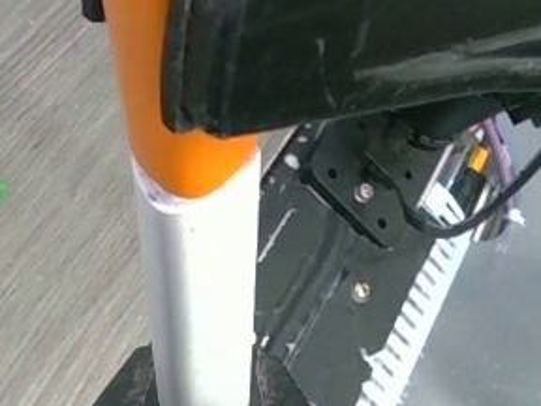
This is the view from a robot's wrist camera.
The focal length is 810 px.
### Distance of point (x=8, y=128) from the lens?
35.1 centimetres

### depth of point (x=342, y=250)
43.8 centimetres

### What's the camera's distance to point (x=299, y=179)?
43.6 centimetres

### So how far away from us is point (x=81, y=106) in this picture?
37.6 centimetres

